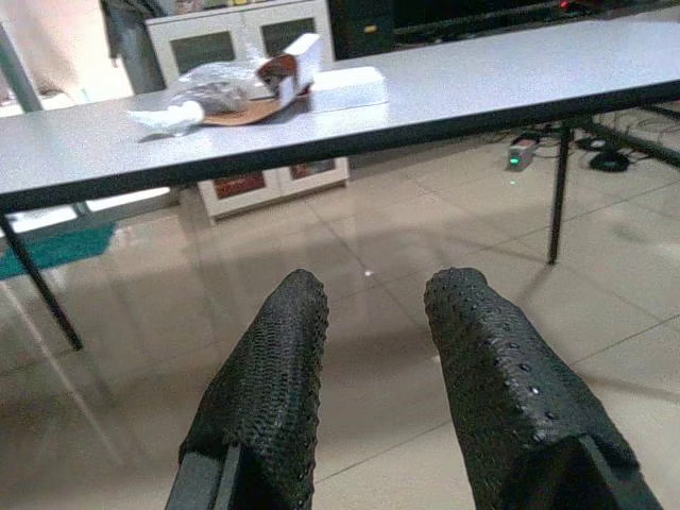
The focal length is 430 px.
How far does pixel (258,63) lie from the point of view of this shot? The depth is 26.9 in.
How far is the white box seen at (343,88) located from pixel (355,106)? About 1.1 in, straight-line.
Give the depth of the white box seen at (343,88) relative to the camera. Looks like 22.8 in.
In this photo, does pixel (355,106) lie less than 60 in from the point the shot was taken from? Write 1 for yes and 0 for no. 1
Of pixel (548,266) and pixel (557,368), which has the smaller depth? Pixel (557,368), I think.
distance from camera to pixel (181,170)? About 18.7 in.
